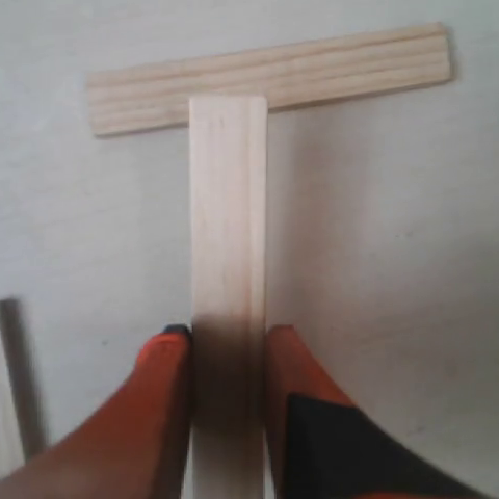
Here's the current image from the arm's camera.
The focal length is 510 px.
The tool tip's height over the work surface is 1.3 in.
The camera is 6.0 in above the work surface.
